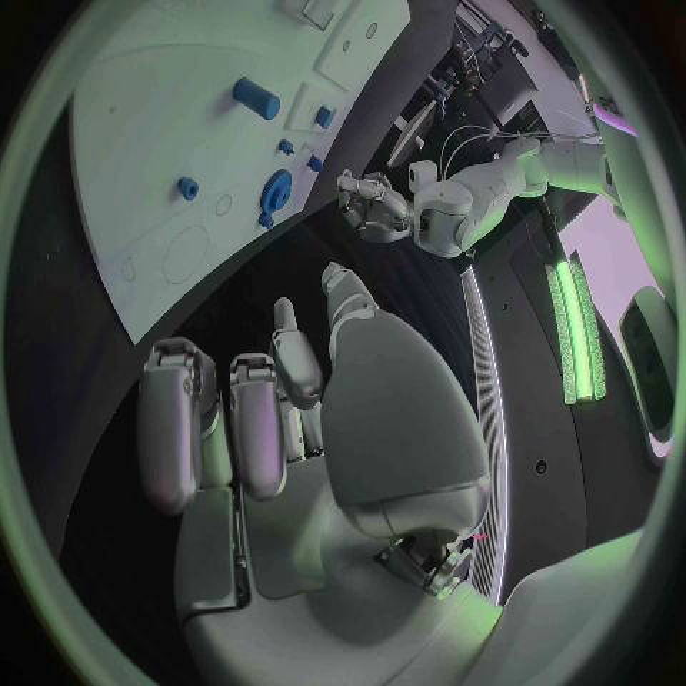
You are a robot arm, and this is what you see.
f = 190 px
When the surface at x=185, y=193 and the surface at x=313, y=150 are compared by distance to the camera, the closer is the surface at x=185, y=193.
The camera is separated from the surface at x=406, y=249 by 162.1 centimetres.
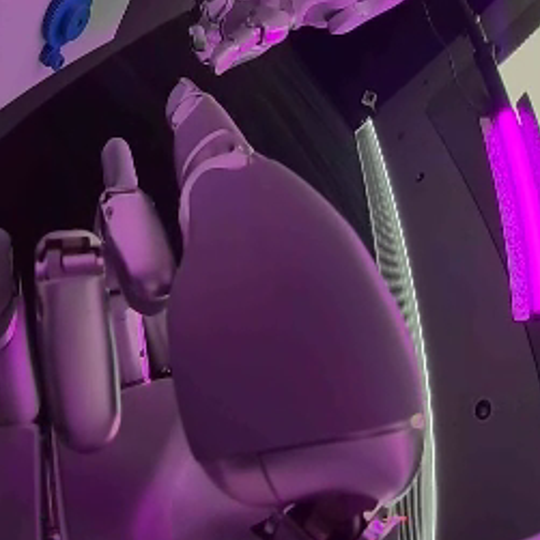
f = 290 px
When the surface at x=392, y=179 and the surface at x=433, y=373 are compared by distance to the camera, the closer is the surface at x=433, y=373.
The camera is separated from the surface at x=375, y=201 by 221.2 centimetres.
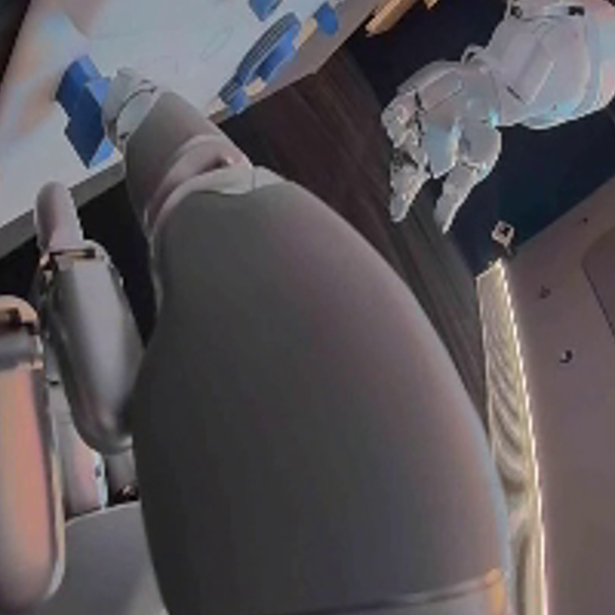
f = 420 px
When the surface at x=41, y=1 and the surface at x=527, y=312 are compared by distance to the camera, the closer is the surface at x=41, y=1.
The camera is separated from the surface at x=444, y=284 by 228.0 centimetres.
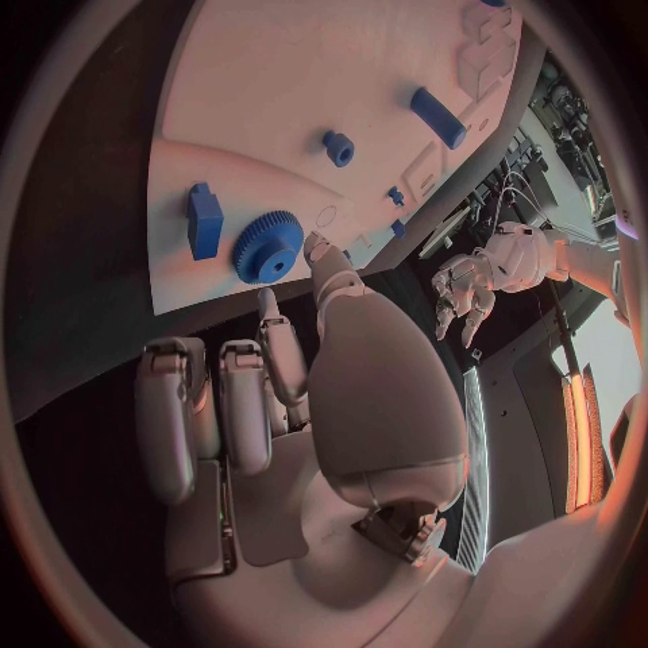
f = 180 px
When the surface at x=227, y=312 and the surface at x=392, y=253 are compared by distance to the camera, the closer is the surface at x=227, y=312.
The camera is separated from the surface at x=262, y=277 by 13.6 centimetres.
